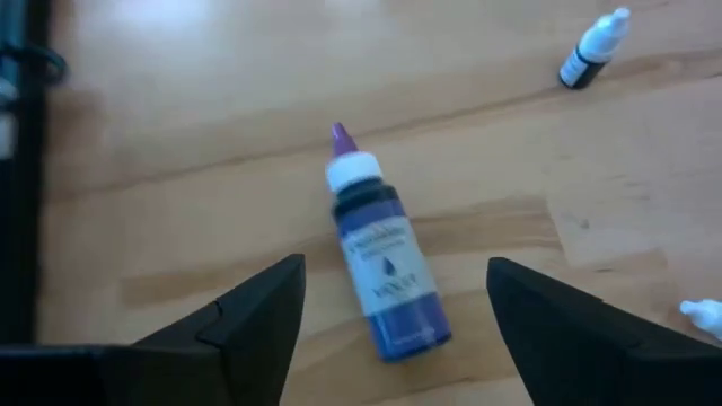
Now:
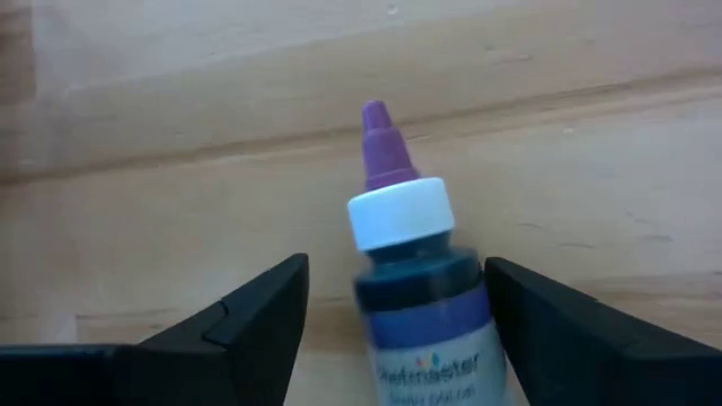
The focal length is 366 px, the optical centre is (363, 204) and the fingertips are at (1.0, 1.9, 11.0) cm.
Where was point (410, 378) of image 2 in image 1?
[368, 241]
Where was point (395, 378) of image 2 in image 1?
[360, 244]
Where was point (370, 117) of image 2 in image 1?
[335, 130]
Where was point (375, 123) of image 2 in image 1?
[338, 132]
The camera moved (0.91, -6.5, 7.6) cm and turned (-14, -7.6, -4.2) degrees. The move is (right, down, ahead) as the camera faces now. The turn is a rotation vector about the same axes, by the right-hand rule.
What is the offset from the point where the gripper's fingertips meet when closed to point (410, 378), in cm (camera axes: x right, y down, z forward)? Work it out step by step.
Same point in image 1: (368, 241)
Lens distortion: small
Corrected for the turn = (368, 241) rotated by (14, 7.6, 4.2) degrees = (418, 153)
Disparity in y = 153 - 378 = -225 px
Pixels from centre = 153 - 204 = -51 px
Depth = (focal length * move down - pixels from centre * move ahead) / disparity = (366 * (-6.5) - (-51) * 7.6) / (-225) = (-2379 - (-387.6)) / (-225) = -1991.4 / (-225) = 8.9 cm
Right of the camera = (x - centre x) * depth / focal length = (410 - 363) * 8.9 / 366 = 1.1 cm
Down from the camera = (y - centre y) * depth / focal length = (378 - 204) * 8.9 / 366 = 4.2 cm
From the fingertips = (right, down, depth) - fingertips = (1.1, 4.2, 8.9) - (1.0, 1.9, 11.0) = (0.1, 2.3, -2.1) cm
Would closing now pinch that exact spot? maybe
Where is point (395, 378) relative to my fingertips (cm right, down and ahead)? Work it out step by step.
Same point in image 1: (360, 244)
Lens distortion: small
Corrected for the turn = (360, 244) rotated by (14, 7.6, 4.2) degrees = (409, 155)
Disparity in y = 155 - 378 = -223 px
Pixels from centre = 155 - 204 = -49 px
Depth = (focal length * move down - pixels from centre * move ahead) / disparity = (366 * (-6.5) - (-49) * 7.6) / (-223) = (-2379 - (-372.4)) / (-223) = -2006.6 / (-223) = 9.0 cm
Right of the camera = (x - centre x) * depth / focal length = (395 - 363) * 9.0 / 366 = 0.8 cm
Down from the camera = (y - centre y) * depth / focal length = (378 - 204) * 9.0 / 366 = 4.3 cm
From the fingertips = (right, down, depth) - fingertips = (0.8, 4.3, 9.0) - (1.0, 1.9, 11.0) = (-0.2, 2.4, -2.0) cm
Would closing now pinch that exact spot? maybe
